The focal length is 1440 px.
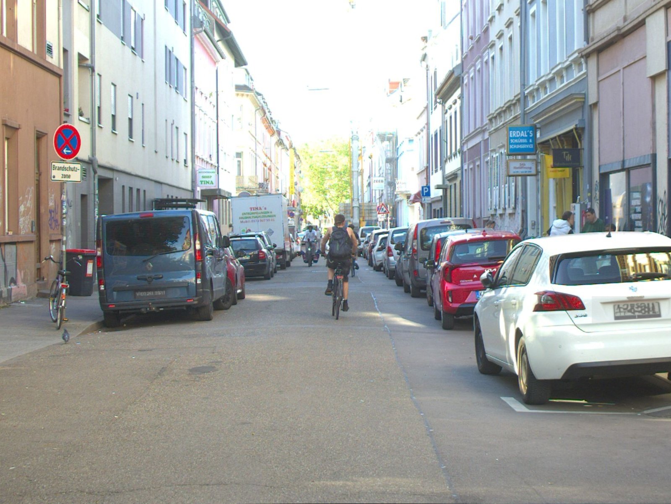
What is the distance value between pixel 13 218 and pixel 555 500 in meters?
20.8

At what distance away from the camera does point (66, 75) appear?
108 feet

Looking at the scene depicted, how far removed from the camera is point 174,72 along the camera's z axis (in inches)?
2101

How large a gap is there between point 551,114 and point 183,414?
2608 centimetres

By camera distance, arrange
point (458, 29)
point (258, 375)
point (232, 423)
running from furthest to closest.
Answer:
point (458, 29)
point (258, 375)
point (232, 423)

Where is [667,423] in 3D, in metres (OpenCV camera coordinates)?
(2.69, 1.38, 11.60)

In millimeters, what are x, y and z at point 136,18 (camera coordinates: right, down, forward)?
(-6053, -7026, 43687)

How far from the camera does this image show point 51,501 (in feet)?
26.8

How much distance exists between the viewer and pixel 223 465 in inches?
368

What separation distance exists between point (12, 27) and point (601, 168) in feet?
40.6

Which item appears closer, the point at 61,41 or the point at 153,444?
the point at 153,444

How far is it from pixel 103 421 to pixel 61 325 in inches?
464

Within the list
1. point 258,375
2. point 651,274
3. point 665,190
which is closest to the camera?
point 651,274

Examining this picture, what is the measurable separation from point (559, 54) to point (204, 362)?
2275 cm

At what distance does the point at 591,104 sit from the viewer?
31.1m

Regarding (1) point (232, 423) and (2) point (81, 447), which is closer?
(2) point (81, 447)

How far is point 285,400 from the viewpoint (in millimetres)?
12599

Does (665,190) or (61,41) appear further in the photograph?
(61,41)

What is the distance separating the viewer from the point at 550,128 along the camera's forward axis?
1466 inches

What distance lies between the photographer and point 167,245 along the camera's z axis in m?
24.5

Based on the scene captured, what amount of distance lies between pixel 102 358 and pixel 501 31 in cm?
3628

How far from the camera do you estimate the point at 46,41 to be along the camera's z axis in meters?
30.7

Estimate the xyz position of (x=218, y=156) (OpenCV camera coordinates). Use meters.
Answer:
(-5.82, -4.73, 71.43)
